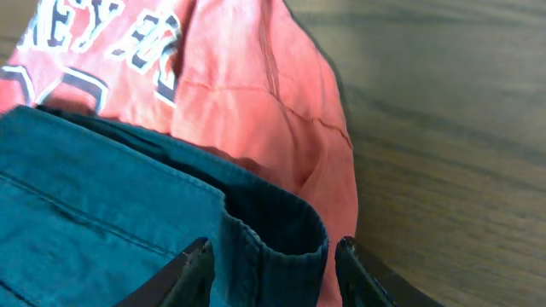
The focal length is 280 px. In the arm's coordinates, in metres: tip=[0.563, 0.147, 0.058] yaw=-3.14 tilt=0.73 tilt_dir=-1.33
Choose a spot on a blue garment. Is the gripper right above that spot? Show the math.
Blue garment: at (114, 192)
Spot straight below the gripper: (276, 250)
Error right in the picture ~ -0.085 m
Error up in the picture ~ 0.024 m
Picture right, in the arm's axes = (cos(yaw), sin(yaw)) = (cos(-3.14), sin(-3.14)) = (-1.000, -0.002)
Picture up, in the arm's axes = (-sin(yaw), cos(yaw)) = (0.002, -1.000)
Move = error right * picture right + error up * picture up = -0.085 * (-1.000, -0.002) + 0.024 * (0.002, -1.000) = (0.085, -0.024) m
Target = tip + move = (0.563, 0.147) + (0.085, -0.024) = (0.648, 0.123) m
Distance to move = sqrt(0.085**2 + (-0.024)**2) = 0.088 m
Lined up (within 0.02 m)? 0.088 >= 0.02, so no
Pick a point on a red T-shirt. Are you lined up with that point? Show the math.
Red T-shirt: at (206, 71)
Spot straight below the gripper: (276, 250)
Error right in the picture ~ -0.040 m
Error up in the picture ~ 0.085 m
Picture right, in the arm's axes = (cos(yaw), sin(yaw)) = (cos(-3.14), sin(-3.14)) = (-1.000, -0.002)
Picture up, in the arm's axes = (-sin(yaw), cos(yaw)) = (0.002, -1.000)
Move = error right * picture right + error up * picture up = -0.040 * (-1.000, -0.002) + 0.085 * (0.002, -1.000) = (0.040, -0.085) m
Target = tip + move = (0.563, 0.147) + (0.040, -0.085) = (0.603, 0.062) m
Distance to move = sqrt(0.040**2 + (-0.085)**2) = 0.094 m
Lined up (within 0.02 m)? 0.094 >= 0.02, so no
